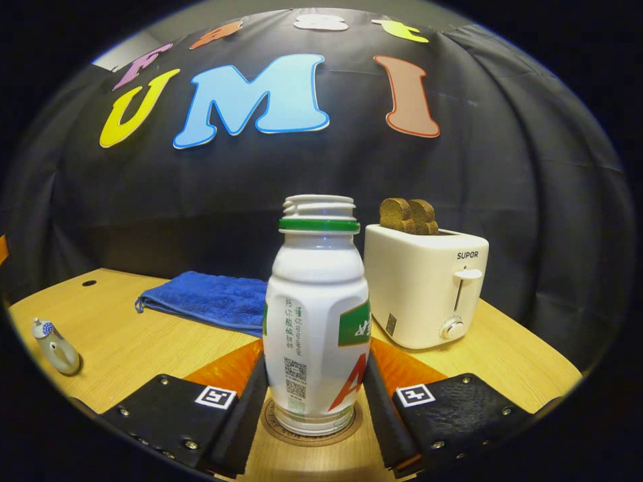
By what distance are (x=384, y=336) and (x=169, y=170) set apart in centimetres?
58.1

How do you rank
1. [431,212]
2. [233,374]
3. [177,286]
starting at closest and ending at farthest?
[233,374]
[431,212]
[177,286]

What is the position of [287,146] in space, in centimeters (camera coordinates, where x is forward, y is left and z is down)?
(38.5, 6.7, -21.6)

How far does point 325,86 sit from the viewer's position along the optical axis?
1.185 feet

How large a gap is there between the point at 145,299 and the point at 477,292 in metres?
0.548

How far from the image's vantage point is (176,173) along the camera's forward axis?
38.4 centimetres

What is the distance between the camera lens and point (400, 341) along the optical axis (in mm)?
238

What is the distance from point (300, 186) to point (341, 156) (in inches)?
4.26

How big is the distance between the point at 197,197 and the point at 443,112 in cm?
64.1

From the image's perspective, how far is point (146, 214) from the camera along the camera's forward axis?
0.404 m

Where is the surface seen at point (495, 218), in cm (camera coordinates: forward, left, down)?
(41.3, -45.2, -6.9)

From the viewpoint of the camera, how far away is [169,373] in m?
0.159

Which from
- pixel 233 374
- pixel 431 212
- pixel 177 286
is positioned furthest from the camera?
pixel 177 286

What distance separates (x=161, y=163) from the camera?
37.5 centimetres

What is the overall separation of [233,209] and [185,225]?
5.20 inches

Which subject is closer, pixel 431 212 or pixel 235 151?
pixel 431 212

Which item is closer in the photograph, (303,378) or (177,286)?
(303,378)

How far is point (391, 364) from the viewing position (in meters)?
0.091

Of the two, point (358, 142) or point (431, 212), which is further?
point (358, 142)

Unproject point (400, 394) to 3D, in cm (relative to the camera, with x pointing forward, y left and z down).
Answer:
(5.9, -3.2, 6.8)

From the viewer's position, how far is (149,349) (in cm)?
18.8

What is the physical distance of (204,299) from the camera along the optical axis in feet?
1.061

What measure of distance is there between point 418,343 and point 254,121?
527 millimetres
